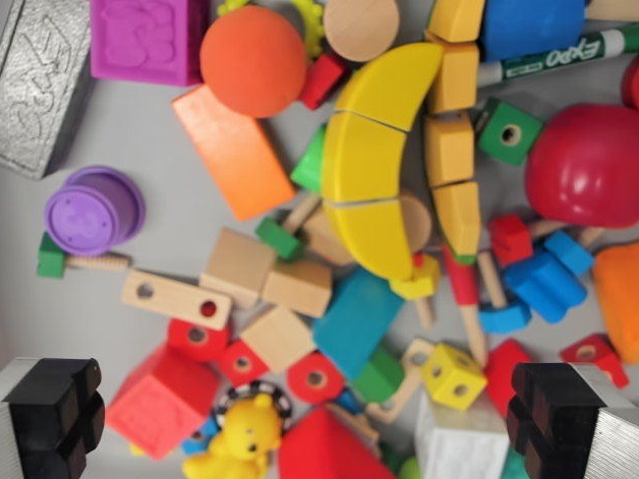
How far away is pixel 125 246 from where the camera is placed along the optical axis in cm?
39.0

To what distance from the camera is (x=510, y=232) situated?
34.6 cm

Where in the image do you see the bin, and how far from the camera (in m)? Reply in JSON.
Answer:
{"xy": [148, 187], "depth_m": 0.375}

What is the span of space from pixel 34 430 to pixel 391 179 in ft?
0.789

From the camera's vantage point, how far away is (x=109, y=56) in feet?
0.973

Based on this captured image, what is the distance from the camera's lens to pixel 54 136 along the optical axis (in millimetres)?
336

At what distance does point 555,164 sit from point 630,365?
21.0 cm

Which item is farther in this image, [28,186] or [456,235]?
[28,186]

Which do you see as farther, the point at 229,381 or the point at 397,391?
the point at 229,381

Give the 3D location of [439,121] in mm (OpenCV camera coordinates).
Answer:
(76, -75, 325)

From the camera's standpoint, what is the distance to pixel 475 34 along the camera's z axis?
29.3 centimetres

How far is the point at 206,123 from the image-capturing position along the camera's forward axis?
33.9 cm

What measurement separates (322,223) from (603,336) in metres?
0.243

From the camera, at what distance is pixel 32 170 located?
0.346 m

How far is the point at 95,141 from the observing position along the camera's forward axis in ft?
1.197

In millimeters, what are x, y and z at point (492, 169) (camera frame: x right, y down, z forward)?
(122, -49, 361)

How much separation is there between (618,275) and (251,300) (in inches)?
10.35

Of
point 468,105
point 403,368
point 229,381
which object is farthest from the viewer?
point 229,381
